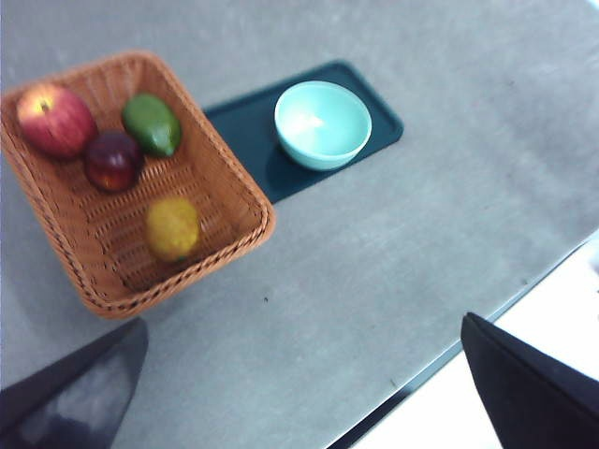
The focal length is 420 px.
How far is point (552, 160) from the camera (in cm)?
63.8
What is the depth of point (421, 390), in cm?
44.7
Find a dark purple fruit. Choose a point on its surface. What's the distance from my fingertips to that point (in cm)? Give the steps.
Where the fingertips would meet: pixel (309, 326), depth: about 12.3 cm
Dark purple fruit: pixel (113, 160), depth: about 43.5 cm
Ahead = object depth - fingertip depth = 43.5 - 12.3 = 31.2 cm
Right of the fingertips: about -19.7 cm
Down from the fingertips: about -9.5 cm
Straight-line distance = sqrt(ahead^2 + right^2 + down^2) = sqrt(31.2^2 + (-19.7)^2 + (-9.5)^2) = 38.1 cm
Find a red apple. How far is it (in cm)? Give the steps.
Pixel: (54, 120)
Edges: (33, 145), (76, 95)
Span in pixels = sqrt((76 - 33)^2 + (145 - 95)^2) = 66 px
Actual span: about 6.7 cm
Depth = focal length * actual span / span in pixels = 420 * 6.7 / 66 = 42.6 cm
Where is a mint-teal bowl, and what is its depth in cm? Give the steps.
Pixel: (323, 123)
Edges: (287, 90), (354, 157)
Span in pixels = sqrt((354 - 287)^2 + (157 - 90)^2) = 95 px
Actual span: about 12.4 cm
Depth = focal length * actual span / span in pixels = 420 * 12.4 / 95 = 54.8 cm
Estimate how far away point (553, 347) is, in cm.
49.5
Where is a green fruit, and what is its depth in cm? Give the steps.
Pixel: (152, 124)
Edges: (131, 98), (175, 150)
Span in pixels = sqrt((175 - 131)^2 + (150 - 98)^2) = 68 px
Actual span: about 7.4 cm
Depth = focal length * actual span / span in pixels = 420 * 7.4 / 68 = 45.7 cm
